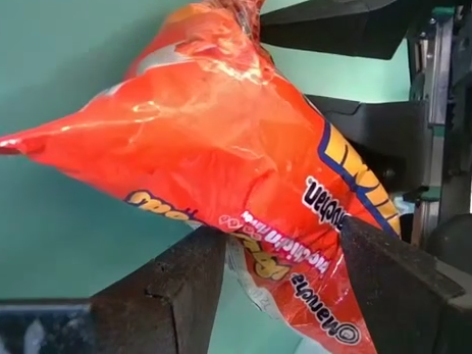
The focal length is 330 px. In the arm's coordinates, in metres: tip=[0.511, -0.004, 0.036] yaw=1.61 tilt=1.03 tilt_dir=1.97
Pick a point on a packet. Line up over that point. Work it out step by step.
Packet: at (203, 141)
Spot straight below the gripper: (285, 231)
Offset right in the picture ≈ -0.037 m
Offset up in the picture ≈ 0.028 m
Picture right, in the arm's axes = (cos(yaw), sin(yaw)) = (cos(1.61), sin(1.61)) = (-0.039, 0.999)
Picture up, in the arm's axes = (-sin(yaw), cos(yaw)) = (-0.999, -0.039)
Move = offset right · picture right + offset up · picture up = -0.037 · (-0.039, 0.999) + 0.028 · (-0.999, -0.039) = (-0.027, -0.038) m
Target = tip + move = (0.511, -0.004) + (-0.027, -0.038) = (0.484, -0.042) m
Length of the move = √((-0.027)² + (-0.038)²) = 0.047 m
Already lined up (within 0.02 m)? 0.047 ≥ 0.02, so no
